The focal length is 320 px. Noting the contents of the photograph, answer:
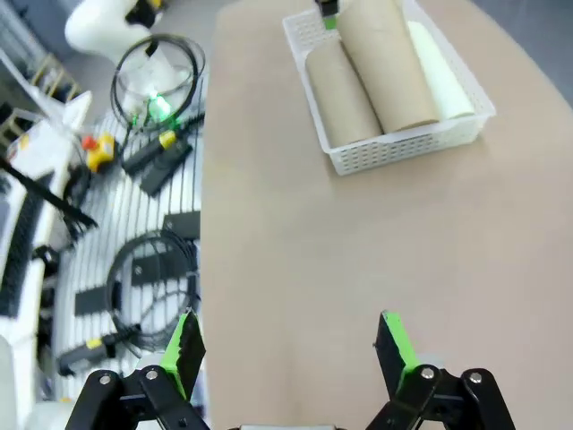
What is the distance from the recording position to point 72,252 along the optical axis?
0.697 m

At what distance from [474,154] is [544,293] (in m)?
0.195

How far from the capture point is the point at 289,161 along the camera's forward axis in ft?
1.440

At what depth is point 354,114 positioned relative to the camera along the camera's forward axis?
14.19 inches

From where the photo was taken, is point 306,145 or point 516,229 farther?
point 306,145

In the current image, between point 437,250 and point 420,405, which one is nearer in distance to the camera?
point 420,405

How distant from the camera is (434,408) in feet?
0.283

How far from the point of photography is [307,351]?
1.068 feet

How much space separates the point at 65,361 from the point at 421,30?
2.856 feet

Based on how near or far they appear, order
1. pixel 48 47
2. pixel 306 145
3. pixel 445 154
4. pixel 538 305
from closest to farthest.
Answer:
1. pixel 538 305
2. pixel 445 154
3. pixel 306 145
4. pixel 48 47

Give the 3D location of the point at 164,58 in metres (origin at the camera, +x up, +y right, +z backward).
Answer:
(0.416, -0.308, -0.700)

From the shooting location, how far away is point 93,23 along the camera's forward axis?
487mm

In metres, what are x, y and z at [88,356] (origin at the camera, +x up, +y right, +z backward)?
(-0.259, -0.391, -0.518)

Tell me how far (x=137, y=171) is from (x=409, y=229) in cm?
64.6

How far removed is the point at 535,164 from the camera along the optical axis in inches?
13.14

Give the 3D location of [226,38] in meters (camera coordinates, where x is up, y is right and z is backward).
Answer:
(0.422, -0.139, -0.646)

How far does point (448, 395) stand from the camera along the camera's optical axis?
0.083 m

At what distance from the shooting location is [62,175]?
766 millimetres

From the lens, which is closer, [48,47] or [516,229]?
[516,229]

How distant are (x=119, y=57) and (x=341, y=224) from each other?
63.3cm

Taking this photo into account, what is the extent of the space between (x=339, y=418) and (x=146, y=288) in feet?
1.475

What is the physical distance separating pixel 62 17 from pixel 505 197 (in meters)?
4.591

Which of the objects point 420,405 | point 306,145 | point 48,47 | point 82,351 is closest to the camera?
point 420,405
